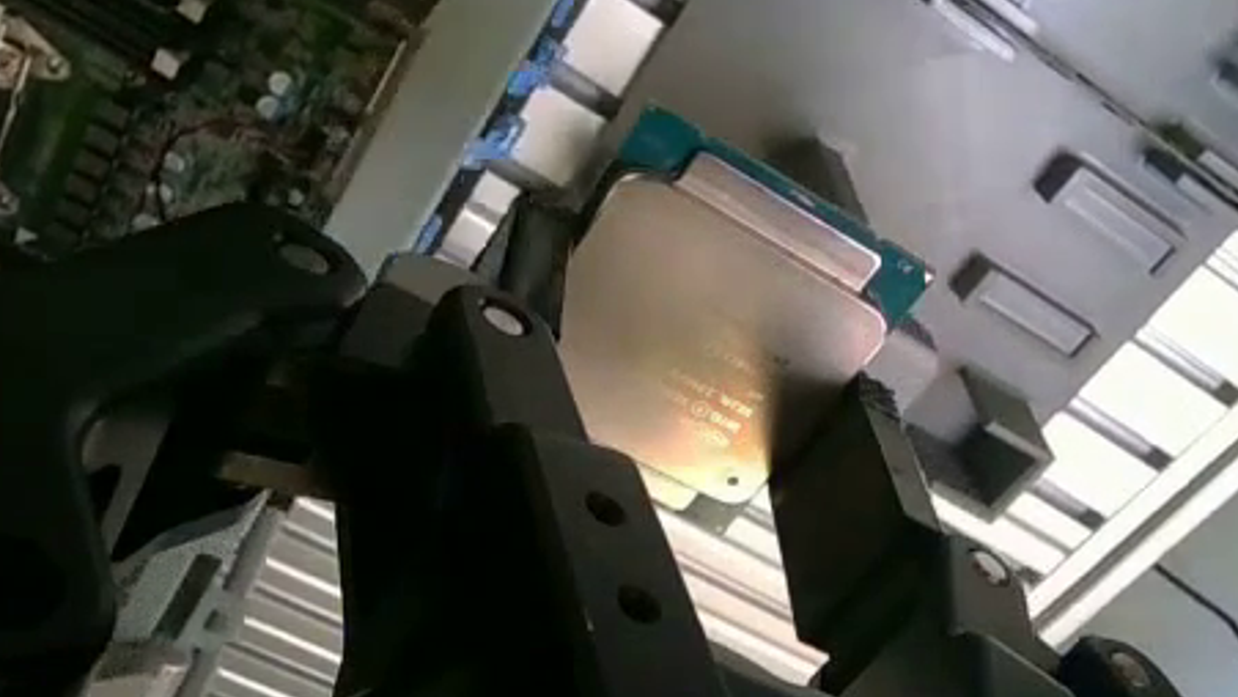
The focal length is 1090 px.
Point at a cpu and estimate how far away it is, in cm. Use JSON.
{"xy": [704, 352], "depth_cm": 14.3}
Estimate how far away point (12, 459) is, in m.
0.069
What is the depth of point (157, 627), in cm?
29.7
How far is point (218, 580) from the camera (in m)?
0.289
